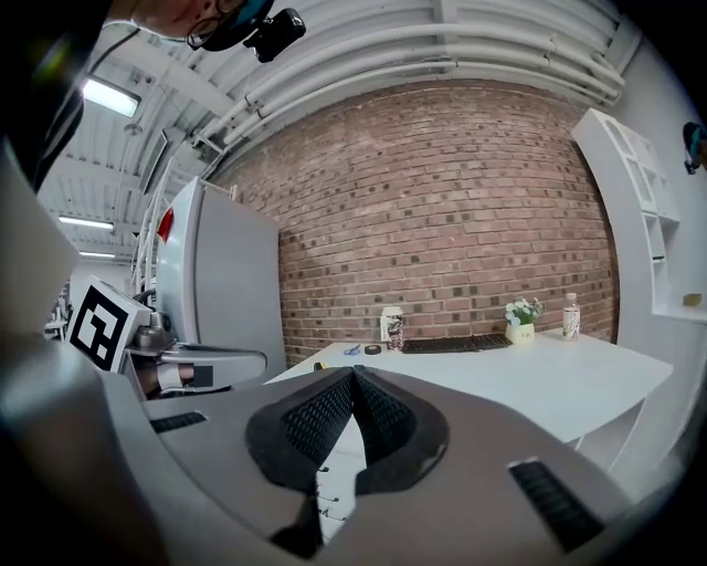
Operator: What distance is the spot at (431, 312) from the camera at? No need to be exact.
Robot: around 0.73 metres
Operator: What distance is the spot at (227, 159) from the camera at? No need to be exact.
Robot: around 1.36 metres
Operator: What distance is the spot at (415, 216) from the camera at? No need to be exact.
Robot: around 0.75 metres
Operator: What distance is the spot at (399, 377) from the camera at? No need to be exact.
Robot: around 0.09 metres
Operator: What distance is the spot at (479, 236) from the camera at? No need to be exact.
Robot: around 0.65 metres
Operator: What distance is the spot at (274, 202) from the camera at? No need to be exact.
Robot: around 1.06 metres
